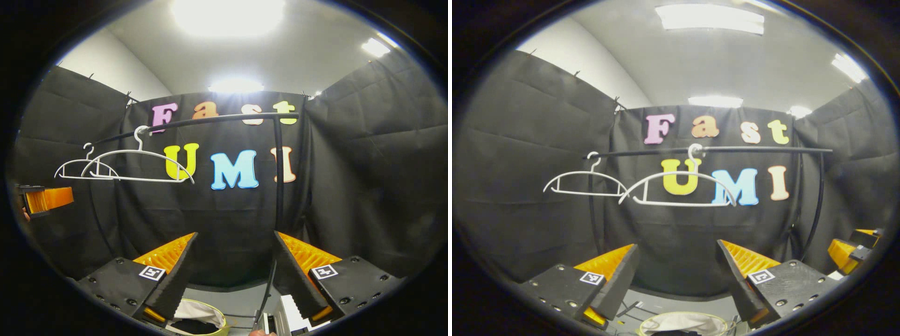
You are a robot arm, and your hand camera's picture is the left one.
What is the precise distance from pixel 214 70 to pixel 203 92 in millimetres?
1801

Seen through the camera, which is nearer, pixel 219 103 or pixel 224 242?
pixel 224 242

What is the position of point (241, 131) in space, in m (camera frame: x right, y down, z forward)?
(0.133, -0.333, 1.157)

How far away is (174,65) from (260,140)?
275.2 centimetres

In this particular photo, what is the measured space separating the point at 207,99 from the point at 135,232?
1523 mm

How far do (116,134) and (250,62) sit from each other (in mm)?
2586

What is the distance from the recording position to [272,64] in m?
2.06

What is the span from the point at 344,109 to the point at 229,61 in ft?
8.15

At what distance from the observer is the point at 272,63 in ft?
6.64

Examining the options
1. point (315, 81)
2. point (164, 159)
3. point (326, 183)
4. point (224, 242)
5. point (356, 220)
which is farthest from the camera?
point (315, 81)

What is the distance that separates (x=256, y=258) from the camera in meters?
0.93

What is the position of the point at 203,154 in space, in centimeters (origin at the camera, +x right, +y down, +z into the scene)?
(-16.3, -11.8, 115.4)

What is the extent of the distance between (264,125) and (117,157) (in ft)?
4.54

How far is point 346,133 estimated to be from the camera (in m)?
0.65

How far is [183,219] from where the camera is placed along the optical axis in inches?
40.81

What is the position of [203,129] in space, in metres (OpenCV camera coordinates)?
(-0.169, -0.369, 1.207)

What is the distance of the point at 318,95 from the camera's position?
925mm

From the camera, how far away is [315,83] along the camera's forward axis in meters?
2.22

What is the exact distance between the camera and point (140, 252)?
0.99m

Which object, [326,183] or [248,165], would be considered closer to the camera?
[326,183]

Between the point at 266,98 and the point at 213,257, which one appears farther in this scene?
the point at 266,98

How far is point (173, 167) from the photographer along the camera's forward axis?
3.767ft

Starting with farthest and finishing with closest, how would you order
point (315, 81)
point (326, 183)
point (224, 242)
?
point (315, 81) → point (224, 242) → point (326, 183)
